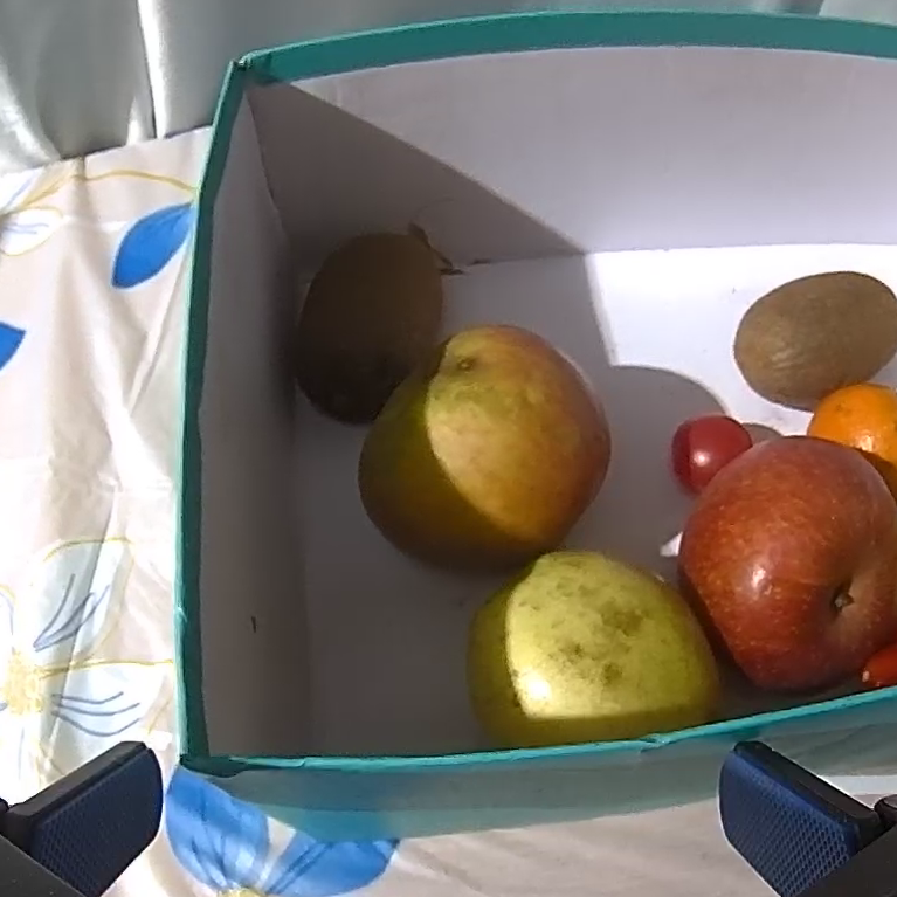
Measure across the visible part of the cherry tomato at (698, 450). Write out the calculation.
Actual size ≈ 2.5 cm
Edge pixels: (673, 472), (734, 420)
Size in pixels = √((734 − 673)² + (472 − 420)²) = 80 px
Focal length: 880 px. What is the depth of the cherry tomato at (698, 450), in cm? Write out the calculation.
Distance = focal length × actual size / size in pixels = 880 × 2.5 / 80 = 27.5 cm
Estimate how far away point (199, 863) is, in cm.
23.4
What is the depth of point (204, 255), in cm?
19.5
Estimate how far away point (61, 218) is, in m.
0.355
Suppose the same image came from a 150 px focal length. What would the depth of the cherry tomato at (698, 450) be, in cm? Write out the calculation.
Distance = focal length × actual size / size in pixels = 150 × 2.5 / 80 = 4.7 cm
